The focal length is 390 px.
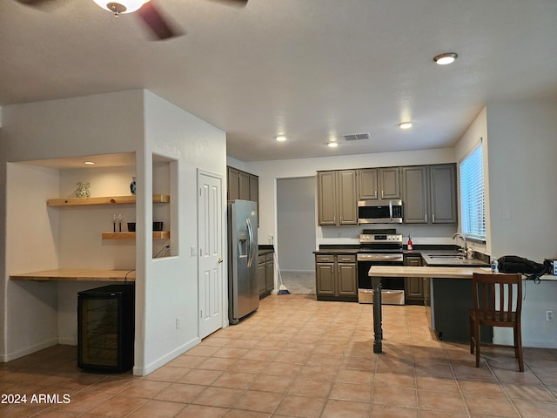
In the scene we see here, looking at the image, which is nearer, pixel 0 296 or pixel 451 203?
pixel 0 296

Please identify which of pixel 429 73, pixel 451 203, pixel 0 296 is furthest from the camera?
pixel 451 203

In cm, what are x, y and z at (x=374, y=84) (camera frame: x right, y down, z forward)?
(89, -115, 361)

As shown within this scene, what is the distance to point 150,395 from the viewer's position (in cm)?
308

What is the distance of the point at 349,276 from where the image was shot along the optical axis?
6621mm

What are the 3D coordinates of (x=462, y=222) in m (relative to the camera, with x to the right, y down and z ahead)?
(2.91, 0.21, 6.16)

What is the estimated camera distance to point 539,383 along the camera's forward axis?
125 inches

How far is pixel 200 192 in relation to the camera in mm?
4621

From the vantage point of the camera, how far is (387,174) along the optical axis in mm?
6836

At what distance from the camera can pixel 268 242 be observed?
759cm

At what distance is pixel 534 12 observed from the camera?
241cm

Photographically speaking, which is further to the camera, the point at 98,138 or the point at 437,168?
the point at 437,168

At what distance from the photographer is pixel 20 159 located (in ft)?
13.4

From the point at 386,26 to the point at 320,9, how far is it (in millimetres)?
506

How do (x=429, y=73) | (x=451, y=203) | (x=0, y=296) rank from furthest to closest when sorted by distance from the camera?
1. (x=451, y=203)
2. (x=0, y=296)
3. (x=429, y=73)

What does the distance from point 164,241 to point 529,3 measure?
12.1 ft

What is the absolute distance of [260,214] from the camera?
7633mm

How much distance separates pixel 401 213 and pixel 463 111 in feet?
8.17

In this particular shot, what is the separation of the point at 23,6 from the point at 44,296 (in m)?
3.28

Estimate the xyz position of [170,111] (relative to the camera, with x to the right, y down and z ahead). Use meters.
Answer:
(-1.12, -1.00, 4.04)

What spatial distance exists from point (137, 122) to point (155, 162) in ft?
1.92

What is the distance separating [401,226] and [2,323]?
5.92 meters

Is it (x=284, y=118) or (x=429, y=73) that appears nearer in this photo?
(x=429, y=73)
